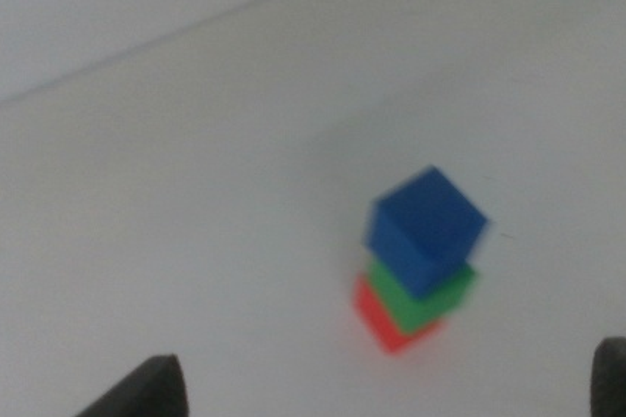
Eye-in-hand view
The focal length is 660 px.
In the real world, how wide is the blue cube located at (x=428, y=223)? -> Best guess: 0.064 m.
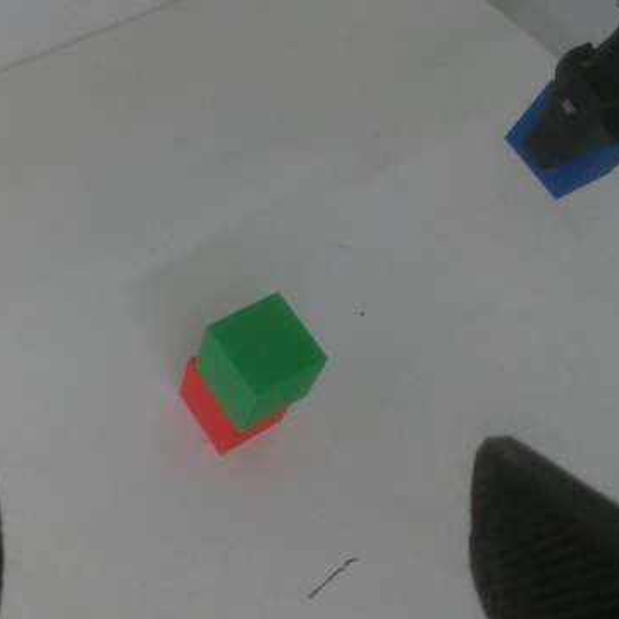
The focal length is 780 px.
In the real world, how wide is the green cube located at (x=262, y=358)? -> Best guess: 0.066 m.
